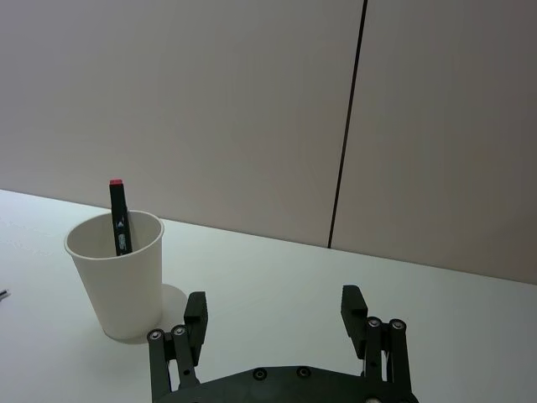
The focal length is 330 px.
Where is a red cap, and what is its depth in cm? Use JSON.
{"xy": [117, 182], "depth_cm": 34.2}
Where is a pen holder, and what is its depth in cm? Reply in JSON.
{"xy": [118, 281], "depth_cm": 29.7}
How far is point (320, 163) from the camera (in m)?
0.454
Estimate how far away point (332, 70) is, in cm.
39.8
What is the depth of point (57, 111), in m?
0.525
